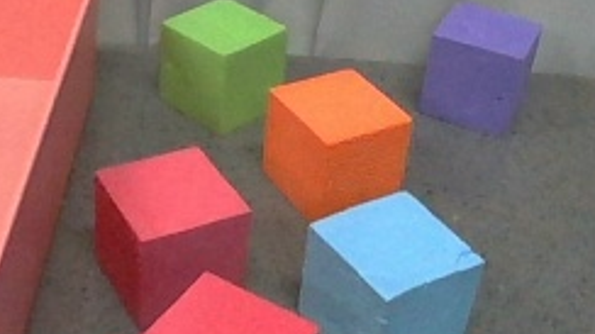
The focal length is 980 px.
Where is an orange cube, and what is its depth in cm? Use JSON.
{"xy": [340, 137], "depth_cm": 53.3}
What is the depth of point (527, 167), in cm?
62.8
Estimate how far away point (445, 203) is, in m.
0.590
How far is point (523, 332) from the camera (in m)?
0.500
